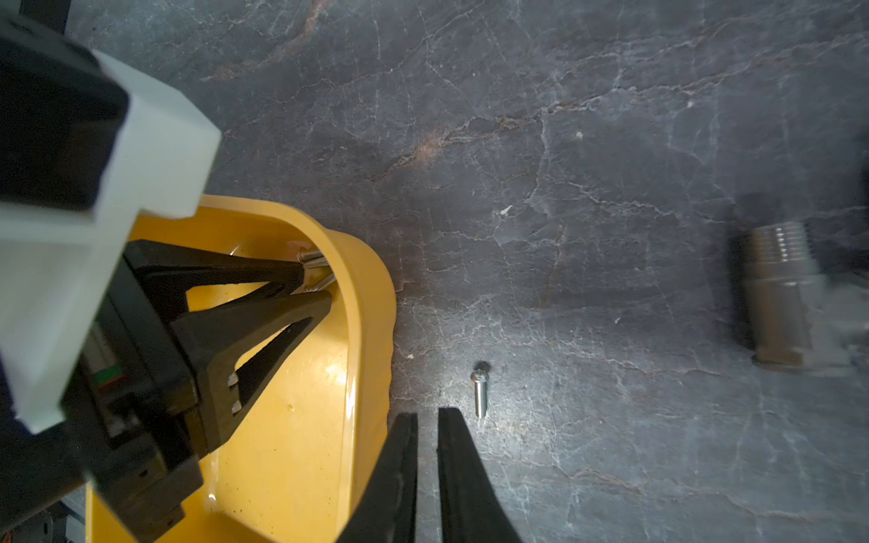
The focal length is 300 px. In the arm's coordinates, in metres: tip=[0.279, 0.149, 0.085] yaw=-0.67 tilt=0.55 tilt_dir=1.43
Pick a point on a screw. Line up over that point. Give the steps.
Screw: pixel (481, 376)
Going straight down, the gripper lands at: (471, 361)
Error right in the picture ≈ 0.007 m
Error up in the picture ≈ -0.005 m
Picture right, in the arm's axes = (cos(yaw), sin(yaw)) = (cos(-0.67), sin(-0.67)) = (0.784, -0.621)
Picture up, in the arm's axes = (-sin(yaw), cos(yaw)) = (0.621, 0.784)
Move = error right × picture right + error up × picture up = 0.007 × (0.784, -0.621) + (-0.005) × (0.621, 0.784) = (0.002, -0.008) m
Goal = tip + move = (0.279, 0.149) + (0.002, -0.008) = (0.281, 0.141) m
Distance to move = √(0.002² + (-0.008)²) = 0.008 m
Lined up before moving (within 0.02 m)? 0.008 < 0.02, so yes
